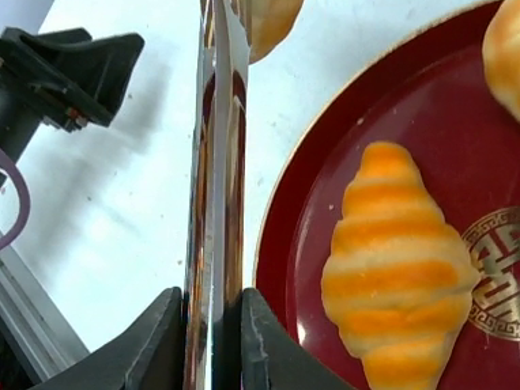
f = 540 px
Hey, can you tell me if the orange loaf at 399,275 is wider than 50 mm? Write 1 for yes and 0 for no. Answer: 1
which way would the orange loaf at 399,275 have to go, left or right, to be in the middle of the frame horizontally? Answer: left
